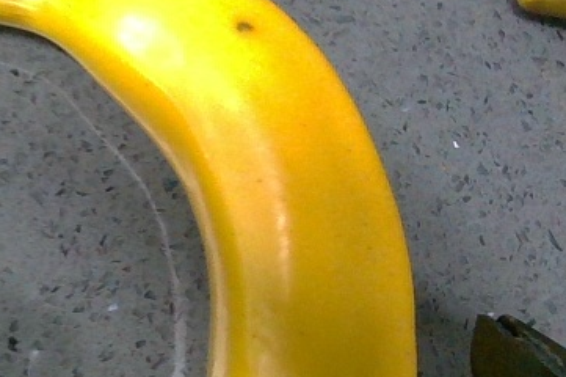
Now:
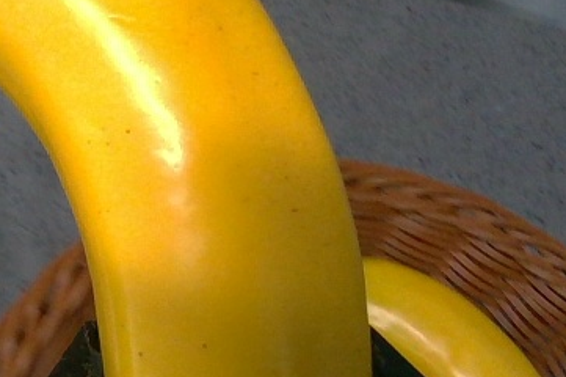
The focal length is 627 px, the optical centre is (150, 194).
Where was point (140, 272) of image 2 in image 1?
moved
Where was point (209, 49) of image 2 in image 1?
moved
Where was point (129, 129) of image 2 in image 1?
moved
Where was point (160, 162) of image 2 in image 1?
moved
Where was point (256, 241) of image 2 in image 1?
moved
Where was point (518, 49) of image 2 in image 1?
out of view
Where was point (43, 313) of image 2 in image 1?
out of view
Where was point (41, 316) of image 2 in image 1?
out of view
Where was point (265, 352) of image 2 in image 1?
moved
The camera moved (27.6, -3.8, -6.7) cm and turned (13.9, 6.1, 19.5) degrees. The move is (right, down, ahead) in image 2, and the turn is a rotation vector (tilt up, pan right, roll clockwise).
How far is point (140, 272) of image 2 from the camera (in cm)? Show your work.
Match in image 1: it moved, so can't triangulate
Depth ≈ 7.3 cm
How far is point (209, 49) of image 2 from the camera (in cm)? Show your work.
Match in image 1: it moved, so can't triangulate
Depth ≈ 7.3 cm
